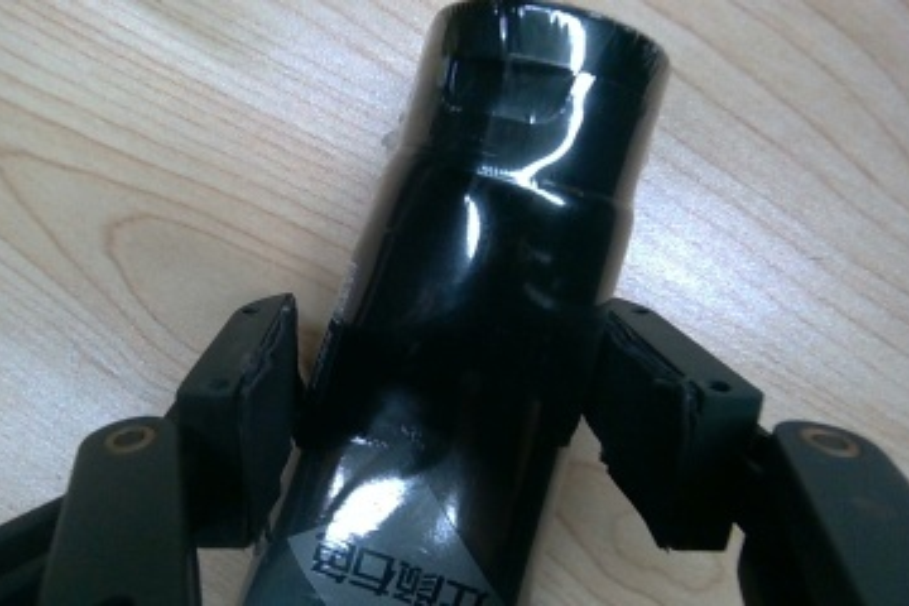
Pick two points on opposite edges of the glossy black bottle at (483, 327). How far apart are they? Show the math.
True span: about 3.5 cm
Edge pixels: (345, 285), (589, 360)
Span in the image = sqrt((589 - 345)^2 + (360 - 285)^2) = 255 px
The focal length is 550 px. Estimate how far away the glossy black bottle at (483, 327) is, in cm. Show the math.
Distance from the camera = focal length * true span / span in the image = 550 * 3.5 / 255 = 7.5 cm
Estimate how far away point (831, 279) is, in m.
0.112
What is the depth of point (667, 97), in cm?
11.0
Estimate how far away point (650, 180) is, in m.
0.111
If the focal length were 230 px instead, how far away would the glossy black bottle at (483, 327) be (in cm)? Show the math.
Distance from the camera = focal length * true span / span in the image = 230 * 3.5 / 255 = 3.2 cm
